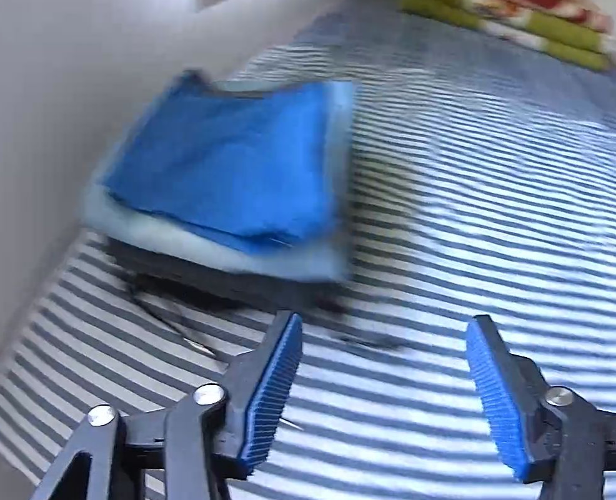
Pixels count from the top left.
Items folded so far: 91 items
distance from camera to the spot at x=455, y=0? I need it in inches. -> 44.9
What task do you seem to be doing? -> Folding or stacking clothes
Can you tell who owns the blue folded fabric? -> No, I can't tell who owns it from the photo.
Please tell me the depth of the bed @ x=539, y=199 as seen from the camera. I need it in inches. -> 20.2
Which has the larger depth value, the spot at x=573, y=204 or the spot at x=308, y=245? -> spot at x=573, y=204
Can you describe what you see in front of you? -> I see my two blue-padded gripper fingers over a striped sheet, with a stack of folded fabric topped by a blue piece on the left and some green and patterned fabric at the top right.
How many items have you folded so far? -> I have folded 91 items so far.
